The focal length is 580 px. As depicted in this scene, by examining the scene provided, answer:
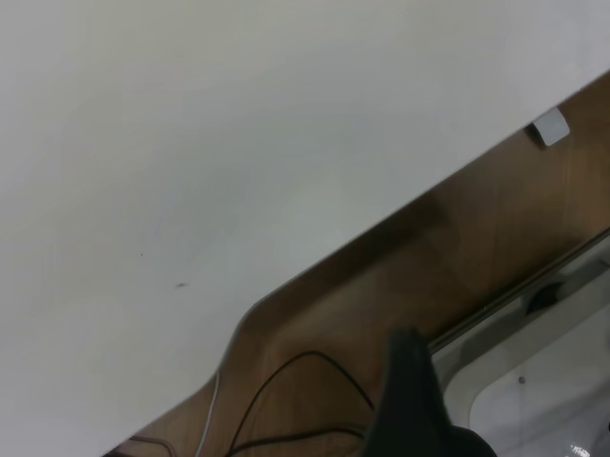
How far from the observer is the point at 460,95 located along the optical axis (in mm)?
376

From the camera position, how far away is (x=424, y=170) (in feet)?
1.20

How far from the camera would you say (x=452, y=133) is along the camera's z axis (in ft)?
1.22

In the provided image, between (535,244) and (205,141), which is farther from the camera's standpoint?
(535,244)

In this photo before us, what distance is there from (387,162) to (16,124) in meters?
0.23

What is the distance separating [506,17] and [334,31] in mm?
114

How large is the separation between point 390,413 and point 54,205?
0.31 meters

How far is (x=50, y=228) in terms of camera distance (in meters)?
0.35

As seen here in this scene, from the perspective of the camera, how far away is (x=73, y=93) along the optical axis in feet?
1.20

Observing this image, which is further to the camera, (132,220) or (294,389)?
(294,389)

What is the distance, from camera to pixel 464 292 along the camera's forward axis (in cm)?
120.4

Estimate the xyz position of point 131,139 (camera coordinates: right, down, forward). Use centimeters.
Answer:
(-11.1, -5.9, 36.2)

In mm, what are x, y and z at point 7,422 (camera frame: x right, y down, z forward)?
(-171, 106, 331)

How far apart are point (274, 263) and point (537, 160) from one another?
1039 mm

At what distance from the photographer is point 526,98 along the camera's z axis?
1.239 feet

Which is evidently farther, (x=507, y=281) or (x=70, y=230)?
(x=507, y=281)

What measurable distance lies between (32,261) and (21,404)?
0.08 m

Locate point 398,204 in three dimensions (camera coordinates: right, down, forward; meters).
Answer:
(0.055, -0.019, 0.362)

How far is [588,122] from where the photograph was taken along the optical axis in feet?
4.15

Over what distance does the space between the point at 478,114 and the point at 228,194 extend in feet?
0.55

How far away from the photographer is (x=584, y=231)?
1240 mm
